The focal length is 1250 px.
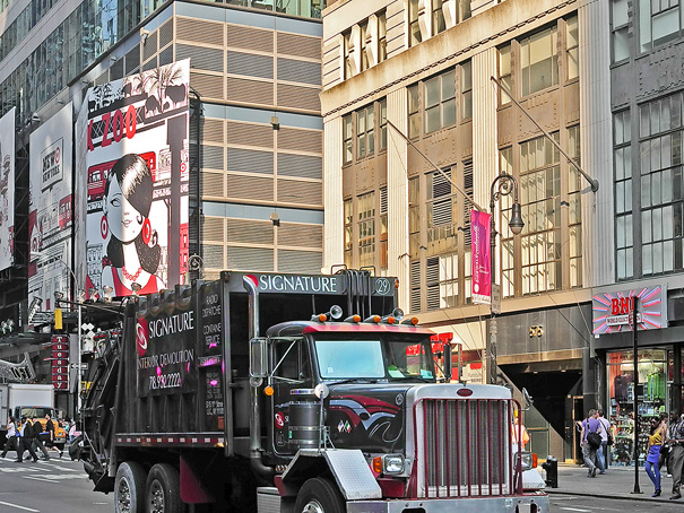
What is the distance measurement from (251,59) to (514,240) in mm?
28642

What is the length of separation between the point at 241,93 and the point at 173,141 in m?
5.19

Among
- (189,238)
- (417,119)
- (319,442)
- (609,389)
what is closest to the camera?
(319,442)

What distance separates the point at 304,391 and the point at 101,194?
57308 millimetres

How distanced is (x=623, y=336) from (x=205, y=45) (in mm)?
35469

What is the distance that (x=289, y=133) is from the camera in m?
68.2

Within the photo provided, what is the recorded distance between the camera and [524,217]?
42.8 metres

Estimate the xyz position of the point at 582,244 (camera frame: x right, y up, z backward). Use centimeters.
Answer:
(768, 38, -3974)

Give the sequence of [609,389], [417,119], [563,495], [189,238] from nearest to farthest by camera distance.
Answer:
[563,495] < [609,389] < [417,119] < [189,238]

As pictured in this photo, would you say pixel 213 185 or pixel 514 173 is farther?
pixel 213 185

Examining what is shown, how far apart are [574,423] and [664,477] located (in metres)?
6.74

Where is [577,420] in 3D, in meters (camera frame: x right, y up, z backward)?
(7.66, -5.36, -40.68)

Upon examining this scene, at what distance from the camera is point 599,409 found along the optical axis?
38754 millimetres

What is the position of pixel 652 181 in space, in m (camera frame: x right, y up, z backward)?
(9.20, 2.22, -36.79)

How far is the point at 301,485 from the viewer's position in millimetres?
14420

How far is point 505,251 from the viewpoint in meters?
44.0

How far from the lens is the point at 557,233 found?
41254 millimetres

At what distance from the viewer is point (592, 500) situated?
2807cm

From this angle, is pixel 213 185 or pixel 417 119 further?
pixel 213 185

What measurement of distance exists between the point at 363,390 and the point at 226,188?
2075 inches

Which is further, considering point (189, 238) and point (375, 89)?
point (189, 238)

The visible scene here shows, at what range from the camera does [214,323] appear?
637 inches

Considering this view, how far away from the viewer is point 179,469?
17.2m
